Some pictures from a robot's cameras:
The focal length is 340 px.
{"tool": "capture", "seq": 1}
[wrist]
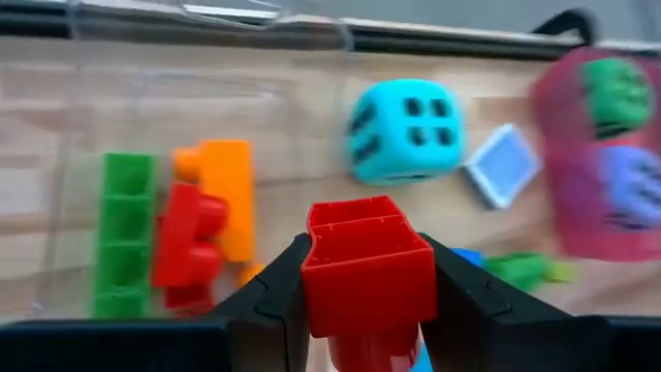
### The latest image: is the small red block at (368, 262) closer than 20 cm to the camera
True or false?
True.

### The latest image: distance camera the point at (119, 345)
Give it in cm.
4 cm.

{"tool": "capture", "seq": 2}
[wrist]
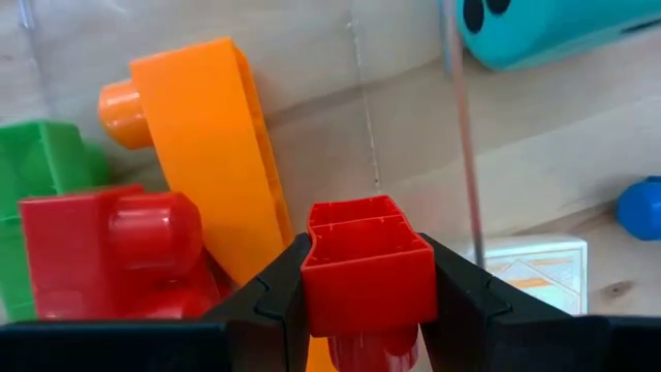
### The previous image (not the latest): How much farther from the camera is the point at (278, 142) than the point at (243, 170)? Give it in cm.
Around 5 cm deeper.

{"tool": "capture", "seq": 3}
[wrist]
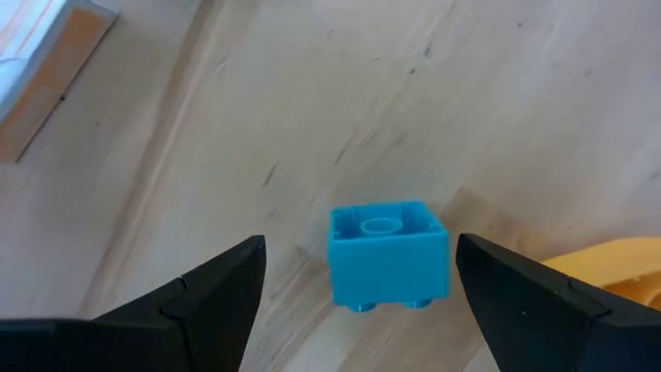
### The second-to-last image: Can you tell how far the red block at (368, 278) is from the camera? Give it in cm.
The camera is 8 cm from the red block at (368, 278).

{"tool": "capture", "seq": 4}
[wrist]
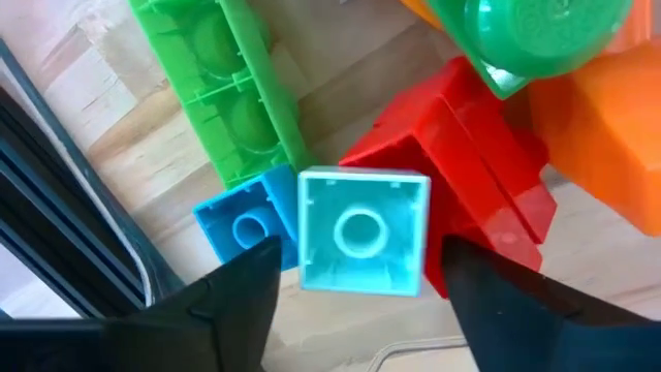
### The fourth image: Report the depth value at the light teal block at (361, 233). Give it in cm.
It's 9 cm away.

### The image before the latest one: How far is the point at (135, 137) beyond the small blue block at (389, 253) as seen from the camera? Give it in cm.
Around 3 cm deeper.

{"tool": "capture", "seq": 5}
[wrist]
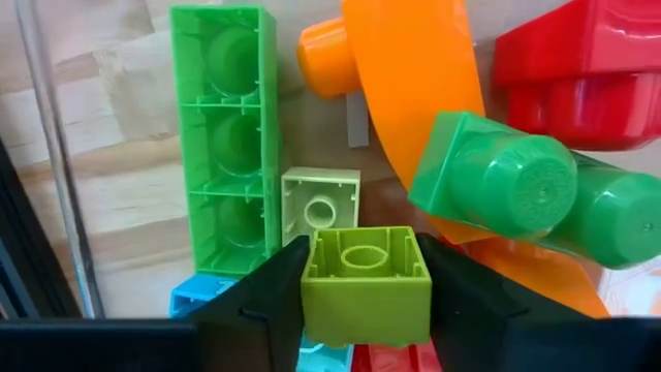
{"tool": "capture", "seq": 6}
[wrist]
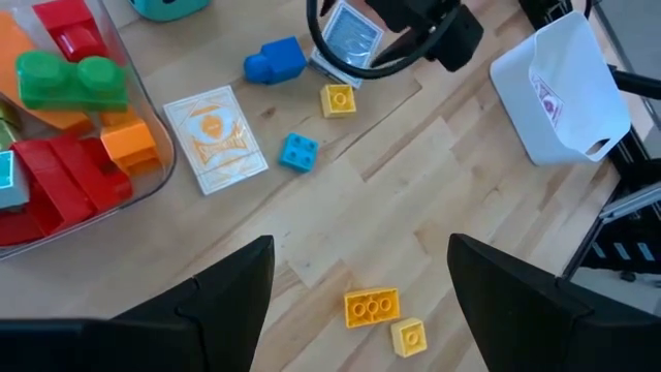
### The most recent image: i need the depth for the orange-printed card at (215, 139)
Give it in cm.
Approximately 32 cm.

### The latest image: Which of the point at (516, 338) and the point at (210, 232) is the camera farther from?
The point at (210, 232) is deeper.

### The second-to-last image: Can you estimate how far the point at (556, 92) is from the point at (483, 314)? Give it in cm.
About 7 cm.

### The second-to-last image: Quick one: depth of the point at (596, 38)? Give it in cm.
Roughly 8 cm.

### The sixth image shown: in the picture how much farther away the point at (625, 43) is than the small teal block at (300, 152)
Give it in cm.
The gap is 195 cm.

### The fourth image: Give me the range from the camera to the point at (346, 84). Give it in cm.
It's roughly 15 cm from the lens.

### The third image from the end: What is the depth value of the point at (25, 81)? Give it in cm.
Approximately 18 cm.

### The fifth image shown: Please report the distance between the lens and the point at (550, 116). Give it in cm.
It's 10 cm away.

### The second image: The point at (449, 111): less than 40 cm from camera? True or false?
True.

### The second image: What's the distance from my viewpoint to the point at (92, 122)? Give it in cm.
Roughly 15 cm from the viewpoint.

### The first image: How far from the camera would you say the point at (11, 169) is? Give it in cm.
24 cm.

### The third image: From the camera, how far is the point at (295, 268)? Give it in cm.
12 cm.

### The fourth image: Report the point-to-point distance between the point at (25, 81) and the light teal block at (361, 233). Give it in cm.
It comes to 21 cm.

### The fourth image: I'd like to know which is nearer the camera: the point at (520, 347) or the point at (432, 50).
The point at (520, 347), I think.

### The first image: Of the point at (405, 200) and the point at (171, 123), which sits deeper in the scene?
The more distant is the point at (405, 200).

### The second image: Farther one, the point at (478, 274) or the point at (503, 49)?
The point at (503, 49) is deeper.

